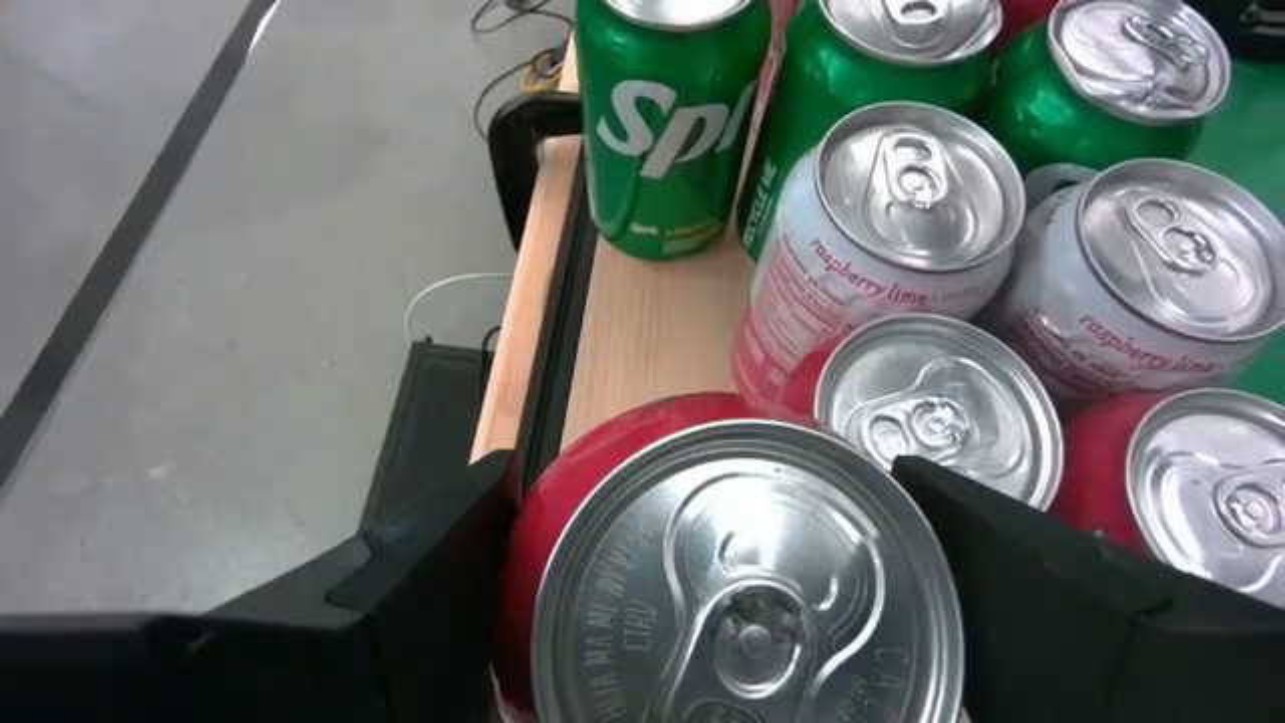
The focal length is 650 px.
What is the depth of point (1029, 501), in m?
0.134
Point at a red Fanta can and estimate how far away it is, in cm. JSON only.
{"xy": [743, 583], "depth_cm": 7.7}
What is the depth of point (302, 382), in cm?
119.8
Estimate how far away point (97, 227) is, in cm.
133.0
